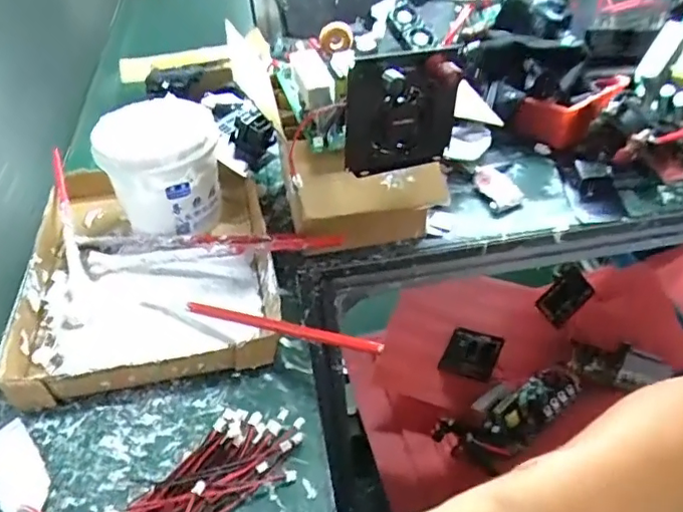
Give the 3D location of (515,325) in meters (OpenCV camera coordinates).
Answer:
(0.318, 0.127, 1.033)

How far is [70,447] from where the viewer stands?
456 mm

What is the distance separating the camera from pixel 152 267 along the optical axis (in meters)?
0.61

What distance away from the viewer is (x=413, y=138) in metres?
0.47

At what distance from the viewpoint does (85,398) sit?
0.49m

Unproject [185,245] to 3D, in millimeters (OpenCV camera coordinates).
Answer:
(-169, -11, 610)

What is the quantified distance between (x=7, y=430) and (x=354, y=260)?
0.35 meters

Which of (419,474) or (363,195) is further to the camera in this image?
(419,474)

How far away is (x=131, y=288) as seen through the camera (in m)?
0.57

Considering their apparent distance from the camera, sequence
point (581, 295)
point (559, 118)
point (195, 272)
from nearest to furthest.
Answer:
1. point (195, 272)
2. point (559, 118)
3. point (581, 295)

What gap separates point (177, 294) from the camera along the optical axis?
0.57 m

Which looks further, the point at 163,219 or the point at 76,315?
the point at 163,219

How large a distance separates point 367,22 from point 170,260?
2.433 feet

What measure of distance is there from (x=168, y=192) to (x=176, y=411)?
230 mm

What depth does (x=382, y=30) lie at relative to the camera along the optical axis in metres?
1.05

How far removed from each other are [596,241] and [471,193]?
14.8cm

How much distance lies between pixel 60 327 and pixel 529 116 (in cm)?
56.5

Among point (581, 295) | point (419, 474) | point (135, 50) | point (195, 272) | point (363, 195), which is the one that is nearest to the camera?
point (363, 195)

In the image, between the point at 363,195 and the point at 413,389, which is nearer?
the point at 363,195

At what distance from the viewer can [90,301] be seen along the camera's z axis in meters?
0.56

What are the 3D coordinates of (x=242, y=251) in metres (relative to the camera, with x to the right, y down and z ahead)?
(-0.101, -0.005, 0.579)

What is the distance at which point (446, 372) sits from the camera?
1.00 metres

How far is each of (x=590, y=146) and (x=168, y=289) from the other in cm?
50.6
